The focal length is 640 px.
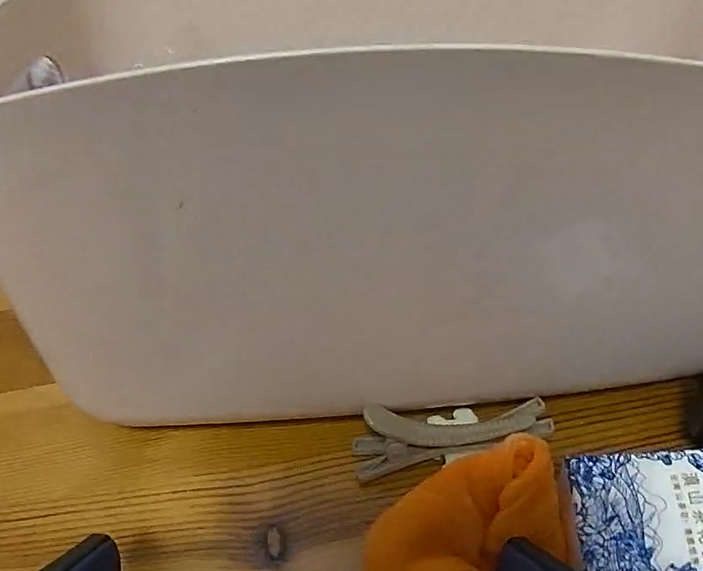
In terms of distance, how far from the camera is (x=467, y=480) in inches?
5.90

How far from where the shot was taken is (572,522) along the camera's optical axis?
5.70 inches

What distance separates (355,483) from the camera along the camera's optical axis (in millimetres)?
178

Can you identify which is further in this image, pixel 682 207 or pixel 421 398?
pixel 421 398

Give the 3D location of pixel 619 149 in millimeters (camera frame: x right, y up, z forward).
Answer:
(57, 31, 126)

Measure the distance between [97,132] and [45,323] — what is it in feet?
0.212

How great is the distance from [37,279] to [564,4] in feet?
0.932

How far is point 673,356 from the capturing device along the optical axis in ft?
0.603

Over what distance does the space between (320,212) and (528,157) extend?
44mm

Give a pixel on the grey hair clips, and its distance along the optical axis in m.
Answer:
(447, 432), 0.179 m

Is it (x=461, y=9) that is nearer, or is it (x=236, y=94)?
(x=236, y=94)

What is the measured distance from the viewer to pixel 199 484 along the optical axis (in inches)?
7.04

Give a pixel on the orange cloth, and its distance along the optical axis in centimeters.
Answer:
[447,562], 13.7 centimeters

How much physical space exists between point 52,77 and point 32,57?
0.018 meters

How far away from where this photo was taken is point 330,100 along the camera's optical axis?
0.114m

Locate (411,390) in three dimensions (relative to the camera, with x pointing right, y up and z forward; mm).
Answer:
(17, -30, 180)

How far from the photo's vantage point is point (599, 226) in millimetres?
142

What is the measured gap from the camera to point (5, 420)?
0.650 feet

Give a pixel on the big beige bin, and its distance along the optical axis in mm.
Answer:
(394,217), 135 mm
